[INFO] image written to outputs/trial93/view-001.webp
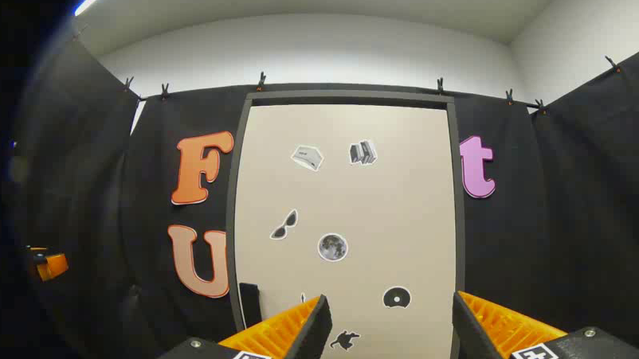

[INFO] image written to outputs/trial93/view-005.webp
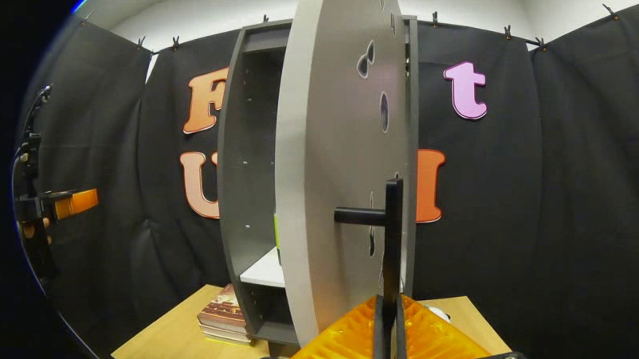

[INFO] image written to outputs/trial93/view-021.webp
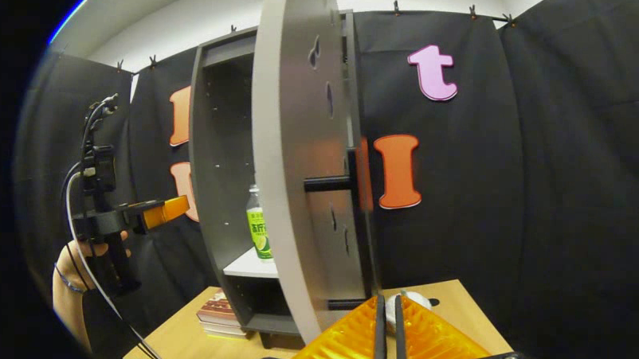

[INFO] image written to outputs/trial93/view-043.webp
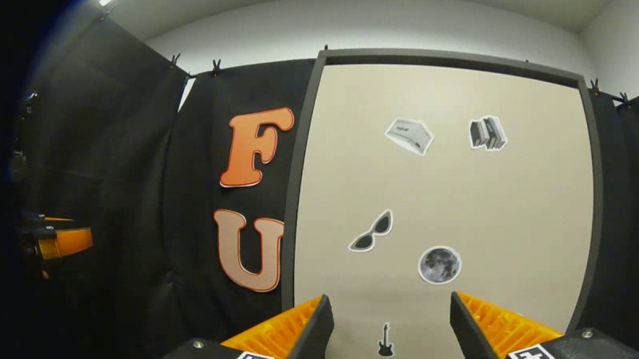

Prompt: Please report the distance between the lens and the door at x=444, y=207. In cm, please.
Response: 23.9

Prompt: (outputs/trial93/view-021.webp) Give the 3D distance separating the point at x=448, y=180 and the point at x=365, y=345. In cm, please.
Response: 99.5

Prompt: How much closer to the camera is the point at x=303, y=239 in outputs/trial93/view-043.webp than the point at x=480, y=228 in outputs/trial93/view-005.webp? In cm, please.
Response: 52.5

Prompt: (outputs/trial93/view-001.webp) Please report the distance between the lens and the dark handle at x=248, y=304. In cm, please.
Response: 34.7

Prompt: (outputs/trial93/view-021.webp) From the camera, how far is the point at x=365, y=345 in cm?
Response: 8.1

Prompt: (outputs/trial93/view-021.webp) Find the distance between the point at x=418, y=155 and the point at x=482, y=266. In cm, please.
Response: 64.1

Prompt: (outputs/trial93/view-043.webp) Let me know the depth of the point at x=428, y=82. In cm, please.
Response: 27.1

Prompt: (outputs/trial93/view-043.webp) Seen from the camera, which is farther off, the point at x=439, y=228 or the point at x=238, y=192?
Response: point at x=238, y=192

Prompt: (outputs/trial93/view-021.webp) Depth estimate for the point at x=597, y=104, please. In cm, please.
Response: 39.3

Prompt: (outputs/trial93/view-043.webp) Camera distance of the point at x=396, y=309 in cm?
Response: 23.6

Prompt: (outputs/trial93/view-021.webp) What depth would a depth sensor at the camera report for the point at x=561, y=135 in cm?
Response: 59.4

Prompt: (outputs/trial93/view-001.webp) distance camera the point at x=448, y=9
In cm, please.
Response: 142.6

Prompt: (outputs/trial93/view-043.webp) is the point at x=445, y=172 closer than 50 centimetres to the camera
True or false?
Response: true

